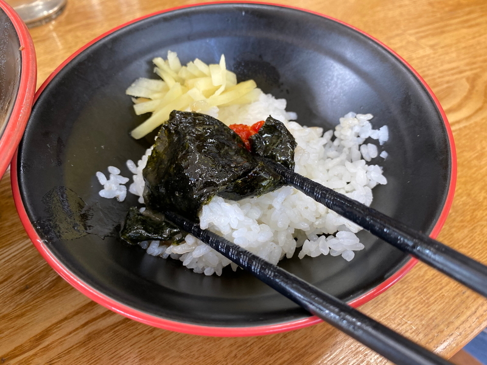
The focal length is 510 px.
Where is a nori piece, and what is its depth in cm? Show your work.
Location: (204, 171)
Edges: (120, 233), (286, 129)
Apparent size = √((286 - 120)² + (233 - 129)²) = 196 px
Actual size ≈ 7.0 cm
Distance from the camera = focal length · actual size / apparent size = 510 · 7.0 / 196 = 18.2 cm
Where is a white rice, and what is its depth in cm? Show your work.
Location: (287, 202)
Edges: (140, 244), (386, 154)
Apparent size = √((386 - 140)² + (244 - 154)²) = 262 px
Actual size ≈ 10.0 cm
Distance from the camera = focal length · actual size / apparent size = 510 · 10.0 / 262 = 19.5 cm
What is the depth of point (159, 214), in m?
0.189
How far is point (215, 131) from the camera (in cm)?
18.7
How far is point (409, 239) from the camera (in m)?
0.147
